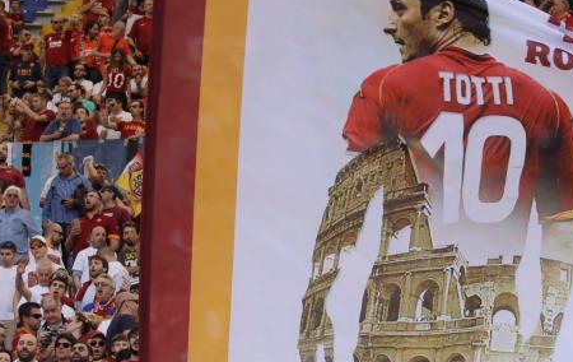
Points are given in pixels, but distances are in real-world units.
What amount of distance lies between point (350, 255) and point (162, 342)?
2.91 feet

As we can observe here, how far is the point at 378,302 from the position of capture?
31.0 feet

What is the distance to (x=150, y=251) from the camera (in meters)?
9.28

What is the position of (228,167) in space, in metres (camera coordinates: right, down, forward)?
(-0.25, -0.06, 9.46)

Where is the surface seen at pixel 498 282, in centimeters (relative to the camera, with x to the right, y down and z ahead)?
(91, 44, 964)

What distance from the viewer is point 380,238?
9492 mm

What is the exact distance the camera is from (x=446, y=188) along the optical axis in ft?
31.4

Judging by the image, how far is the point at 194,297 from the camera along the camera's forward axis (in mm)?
9340

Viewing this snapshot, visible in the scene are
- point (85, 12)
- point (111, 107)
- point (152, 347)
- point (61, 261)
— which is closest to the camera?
point (152, 347)

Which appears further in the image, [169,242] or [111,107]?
[111,107]

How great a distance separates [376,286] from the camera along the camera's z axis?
9.46 m

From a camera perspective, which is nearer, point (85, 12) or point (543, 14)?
point (543, 14)

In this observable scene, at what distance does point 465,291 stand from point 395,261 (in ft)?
1.13

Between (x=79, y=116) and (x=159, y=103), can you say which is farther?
(x=79, y=116)

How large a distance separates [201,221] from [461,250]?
1134 millimetres

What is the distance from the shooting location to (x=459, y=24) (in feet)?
32.4

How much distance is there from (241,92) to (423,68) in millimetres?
824

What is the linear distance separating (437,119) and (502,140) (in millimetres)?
323

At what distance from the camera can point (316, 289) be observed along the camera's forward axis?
9.46m

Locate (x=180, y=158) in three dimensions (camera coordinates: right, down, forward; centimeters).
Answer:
(-45, -9, 939)

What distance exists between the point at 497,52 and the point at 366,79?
0.65m

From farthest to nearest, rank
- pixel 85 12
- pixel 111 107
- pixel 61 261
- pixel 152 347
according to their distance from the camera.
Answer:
pixel 85 12
pixel 111 107
pixel 61 261
pixel 152 347

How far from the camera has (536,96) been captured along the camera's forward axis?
9.92 meters
